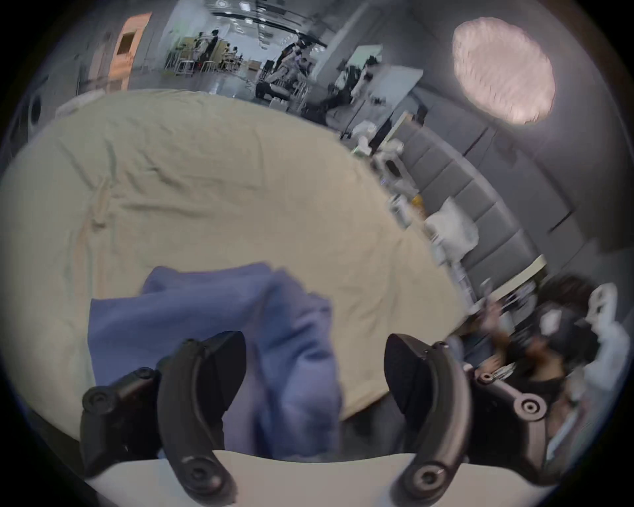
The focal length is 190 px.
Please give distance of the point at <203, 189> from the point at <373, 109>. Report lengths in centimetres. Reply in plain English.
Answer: The distance separating the point at <203, 189> and the point at <373, 109> is roughly 332.5 cm.
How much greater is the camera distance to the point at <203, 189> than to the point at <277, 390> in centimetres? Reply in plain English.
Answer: How much farther the point at <203, 189> is than the point at <277, 390> from the camera: 9.6 cm.
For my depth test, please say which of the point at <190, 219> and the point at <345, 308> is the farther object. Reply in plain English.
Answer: As for the point at <190, 219> and the point at <345, 308>, the farther away is the point at <345, 308>.
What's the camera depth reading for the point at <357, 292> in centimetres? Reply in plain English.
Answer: The depth at the point at <357, 292> is 28.7 cm.
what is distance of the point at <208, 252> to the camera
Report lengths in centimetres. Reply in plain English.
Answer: In this image, the depth of the point at <208, 252> is roughly 19.3 cm.
